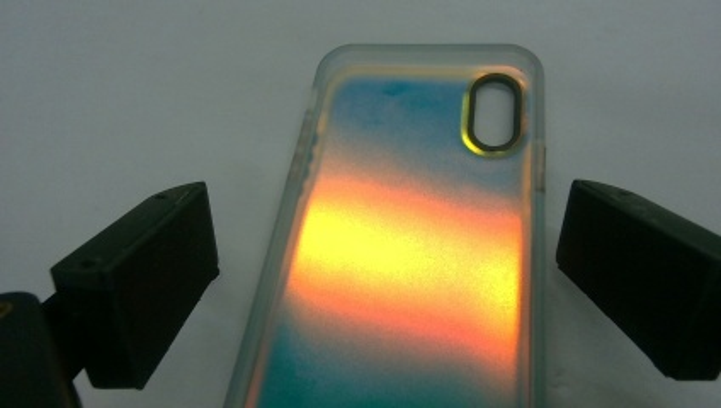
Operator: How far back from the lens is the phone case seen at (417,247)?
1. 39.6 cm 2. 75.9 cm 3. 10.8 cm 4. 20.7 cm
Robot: 3
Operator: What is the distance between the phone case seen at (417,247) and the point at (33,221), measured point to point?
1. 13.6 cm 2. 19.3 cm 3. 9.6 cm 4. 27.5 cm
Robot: 1
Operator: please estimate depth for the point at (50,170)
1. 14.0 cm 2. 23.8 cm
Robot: 1
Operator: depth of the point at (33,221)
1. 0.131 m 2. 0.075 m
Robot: 1
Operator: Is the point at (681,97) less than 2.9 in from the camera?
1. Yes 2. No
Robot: 2
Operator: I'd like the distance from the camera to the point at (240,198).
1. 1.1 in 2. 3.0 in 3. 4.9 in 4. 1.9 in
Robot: 3
